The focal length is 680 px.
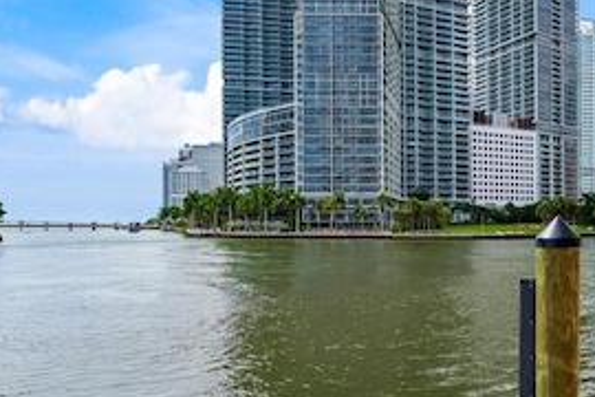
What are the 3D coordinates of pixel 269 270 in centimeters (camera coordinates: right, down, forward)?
(-176, 519, 4903)

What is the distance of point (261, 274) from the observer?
45.0 metres

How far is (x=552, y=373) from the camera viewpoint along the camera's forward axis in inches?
188

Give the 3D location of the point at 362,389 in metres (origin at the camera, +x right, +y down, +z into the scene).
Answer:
(1.34, 3.84, 13.42)

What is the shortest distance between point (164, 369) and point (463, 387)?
7.17 m

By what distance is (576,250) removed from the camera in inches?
192

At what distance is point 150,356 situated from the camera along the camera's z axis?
18.0 m

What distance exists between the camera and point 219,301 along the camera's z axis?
30.2m

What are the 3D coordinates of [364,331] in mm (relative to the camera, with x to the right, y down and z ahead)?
(2108, 4089, 20493)

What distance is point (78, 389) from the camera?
48.2ft

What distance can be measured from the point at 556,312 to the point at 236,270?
149ft

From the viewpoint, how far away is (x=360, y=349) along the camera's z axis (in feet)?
58.0

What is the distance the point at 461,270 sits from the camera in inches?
1820

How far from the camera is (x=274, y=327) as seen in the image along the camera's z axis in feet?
72.9

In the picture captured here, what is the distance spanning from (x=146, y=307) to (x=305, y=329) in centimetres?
965

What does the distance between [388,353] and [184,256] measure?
56.8 metres

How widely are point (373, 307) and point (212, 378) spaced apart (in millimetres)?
12137
